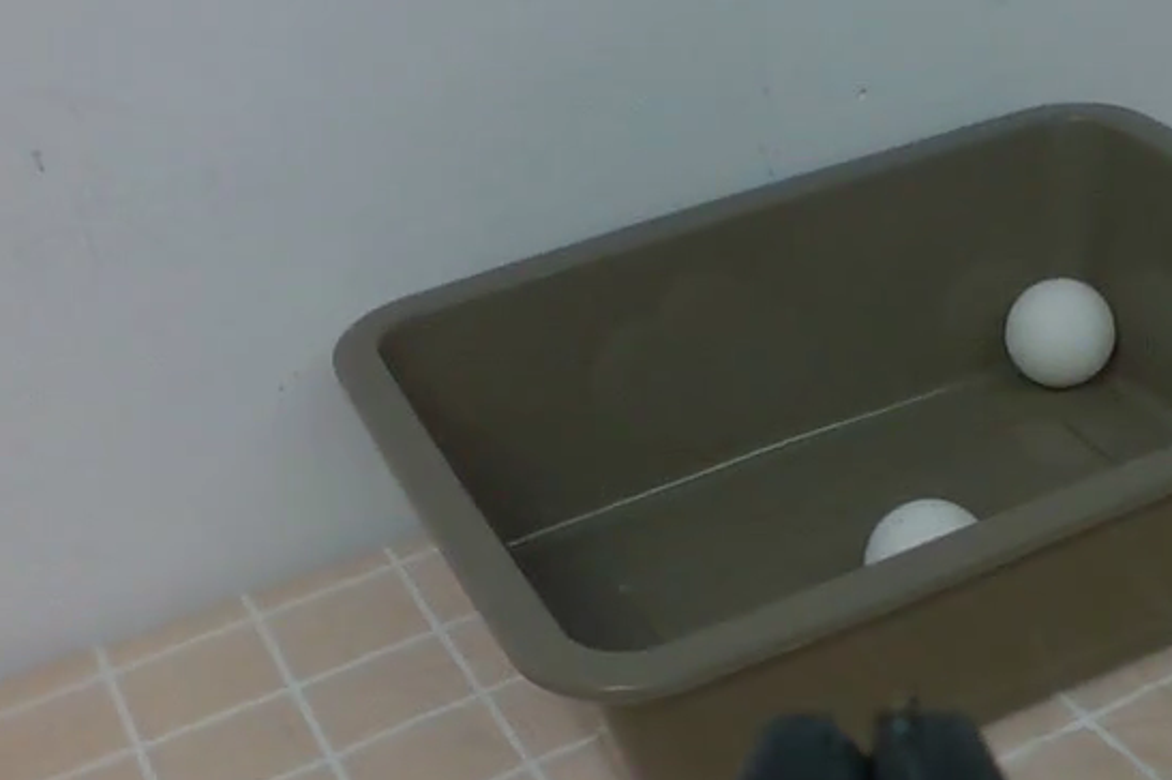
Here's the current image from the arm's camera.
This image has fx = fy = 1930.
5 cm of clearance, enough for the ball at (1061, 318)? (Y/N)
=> Y
